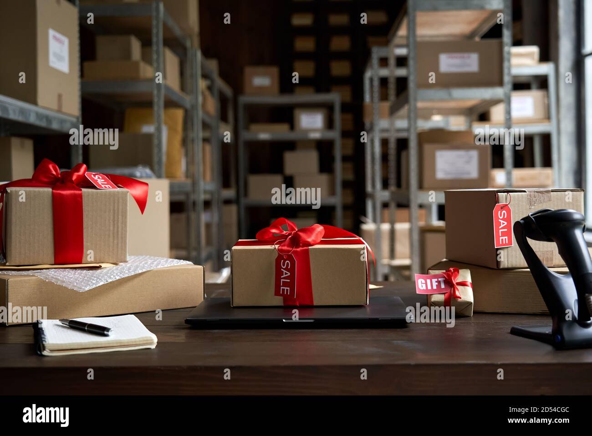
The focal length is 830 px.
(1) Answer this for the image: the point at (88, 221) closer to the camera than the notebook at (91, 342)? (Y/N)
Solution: N
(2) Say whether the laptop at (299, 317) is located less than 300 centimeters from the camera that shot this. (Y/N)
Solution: Y
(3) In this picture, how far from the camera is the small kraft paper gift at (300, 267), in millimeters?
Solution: around 1315 millimeters
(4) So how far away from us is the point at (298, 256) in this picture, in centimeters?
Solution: around 131.4 centimeters
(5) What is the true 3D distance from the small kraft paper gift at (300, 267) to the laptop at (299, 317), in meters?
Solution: around 0.081 meters
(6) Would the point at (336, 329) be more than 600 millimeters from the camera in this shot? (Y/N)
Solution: Y
